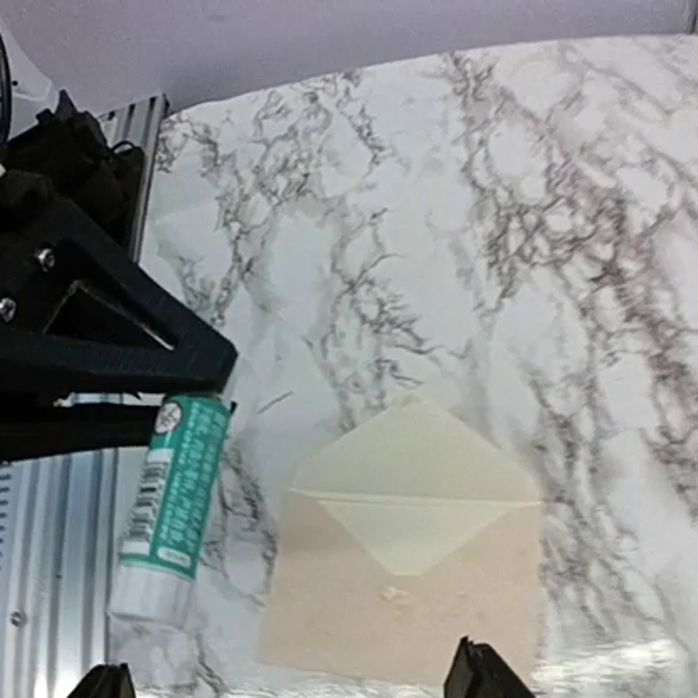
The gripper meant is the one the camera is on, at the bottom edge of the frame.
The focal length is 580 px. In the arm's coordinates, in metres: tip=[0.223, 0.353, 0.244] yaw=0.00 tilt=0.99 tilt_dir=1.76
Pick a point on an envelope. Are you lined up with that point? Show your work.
Envelope: at (394, 621)
Spot straight below the gripper: (392, 692)
Offset right in the picture ≈ 0.004 m
Offset up in the picture ≈ 0.041 m
Picture right, in the arm's axes = (cos(yaw), sin(yaw)) = (cos(0.00), sin(0.00)) = (1.000, 0.000)
Picture up, in the arm's axes = (-sin(yaw), cos(yaw)) = (0.000, 1.000)
Move = offset right × picture right + offset up × picture up = 0.004 × (1.000, 0.000) + 0.041 × (0.000, 1.000) = (0.004, 0.041) m
Target = tip + move = (0.223, 0.353) + (0.004, 0.041) = (0.227, 0.394) m
Length of the move = √(0.004² + 0.041²) = 0.041 m
Lined up (within 0.02 m)? 0.041 ≥ 0.02, so no
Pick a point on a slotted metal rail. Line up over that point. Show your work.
Slotted metal rail: at (32, 571)
Spot straight below the gripper: (392, 692)
Offset right in the picture ≈ -0.254 m
Offset up in the picture ≈ 0.085 m
Picture right, in the arm's axes = (cos(yaw), sin(yaw)) = (cos(0.00), sin(0.00)) = (1.000, 0.000)
Picture up, in the arm's axes = (-sin(yaw), cos(yaw)) = (0.000, 1.000)
Move = offset right × picture right + offset up × picture up = -0.254 × (1.000, 0.000) + 0.085 × (0.000, 1.000) = (-0.254, 0.085) m
Target = tip + move = (0.223, 0.353) + (-0.254, 0.085) = (-0.031, 0.438) m
Length of the move = √((-0.254)² + 0.085²) = 0.268 m
Lined up before the move (within 0.02 m)? 0.268 ≥ 0.02, so no
